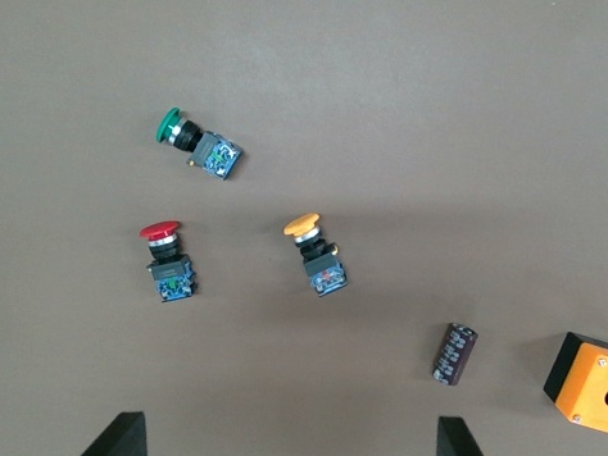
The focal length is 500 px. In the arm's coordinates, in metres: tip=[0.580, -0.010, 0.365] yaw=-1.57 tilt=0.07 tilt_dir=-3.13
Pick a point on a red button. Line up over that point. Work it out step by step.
Red button: pixel (155, 232)
Spot straight below the gripper: (314, 245)
Gap right in the picture ≈ -0.156 m
Gap up in the picture ≈ 0.016 m
Picture right, in the arm's axes = (cos(yaw), sin(yaw)) = (cos(-1.57), sin(-1.57)) = (0.001, -1.000)
Picture up, in the arm's axes = (-sin(yaw), cos(yaw)) = (1.000, 0.001)
Move = gap right * picture right + gap up * picture up = -0.156 * (0.001, -1.000) + 0.016 * (1.000, 0.001) = (0.016, 0.156) m
New position = tip + move = (0.580, -0.010) + (0.016, 0.156) = (0.596, 0.146) m
Distance to move = sqrt(0.016^2 + 0.156^2) = 0.157 m
Already lined up (within 0.02 m)? 0.157 >= 0.02, so no
